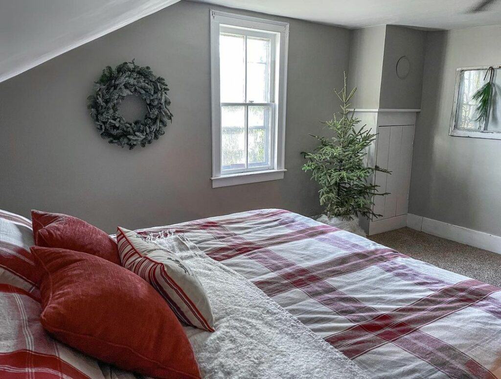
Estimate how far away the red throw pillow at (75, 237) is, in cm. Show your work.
Edge pixels: (32, 225), (116, 245)
True span ≈ 32.3 cm
Span in the image = √((116 - 32)² + (245 - 225)²) = 86 px
Focal length ≈ 380 px
Distance = focal length × true span / span in the image = 380 × 32.3 / 86 = 142.7 cm
